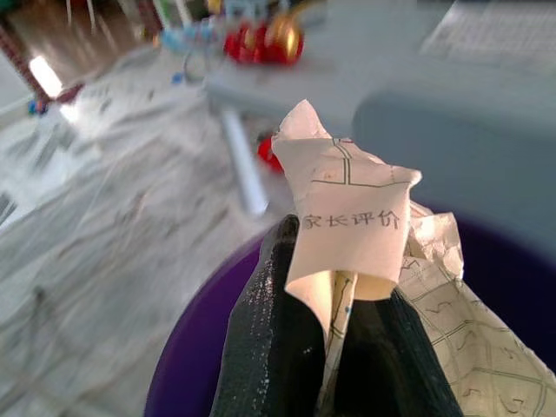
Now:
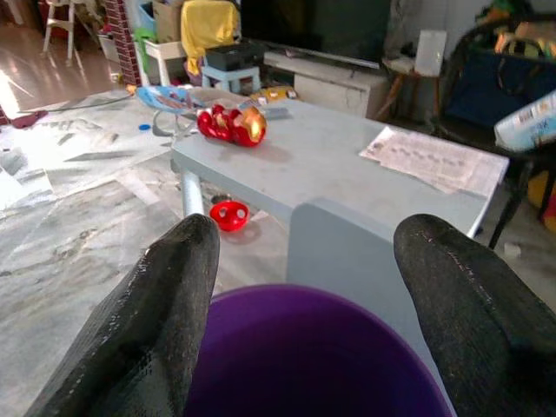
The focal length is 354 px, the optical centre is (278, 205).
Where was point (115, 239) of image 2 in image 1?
[169, 194]
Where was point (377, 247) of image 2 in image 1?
[485, 130]
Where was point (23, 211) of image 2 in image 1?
[82, 182]
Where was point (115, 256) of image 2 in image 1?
[172, 211]
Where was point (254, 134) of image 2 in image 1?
[290, 46]
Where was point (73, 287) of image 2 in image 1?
[140, 246]
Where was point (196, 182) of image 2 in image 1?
[238, 121]
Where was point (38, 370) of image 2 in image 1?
[125, 324]
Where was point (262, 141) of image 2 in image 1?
[300, 55]
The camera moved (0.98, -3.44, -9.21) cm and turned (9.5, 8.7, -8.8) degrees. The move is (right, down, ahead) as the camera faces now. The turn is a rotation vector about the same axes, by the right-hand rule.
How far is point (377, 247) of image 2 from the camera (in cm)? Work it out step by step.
Same point in image 1: (485, 130)
Lens distortion: small
With the camera's turn undone = (485, 130) rotated by (-9.5, -8.7, 8.8) degrees = (420, 219)
Parallax in x = 420 - 377 = 43 px
Pixels from centre = 420 - 278 = 142 px
Depth = (focal length × move right - pixels from centre × move ahead) / parallax = (354 × 0.98 - 142 × (-9.21)) / 43 = (346.92 - (-1307.82)) / 43 = 1654.74 / 43 = 38.5 cm
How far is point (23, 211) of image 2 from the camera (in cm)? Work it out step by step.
Same point in image 1: (82, 182)
Lens distortion: small
With the camera's turn undone = (82, 182) rotated by (-9.5, -8.7, 8.8) degrees = (8, 204)
Parallax in x = 8 - 23 = -15 px
Pixels from centre = 8 - 278 = -270 px
Depth = (focal length × move right - pixels from centre × move ahead) / parallax = (354 × 0.98 - (-270) × (-9.21)) / (-15) = (346.92 - 2486.7) / (-15) = -2139.78 / (-15) = 142.7 cm
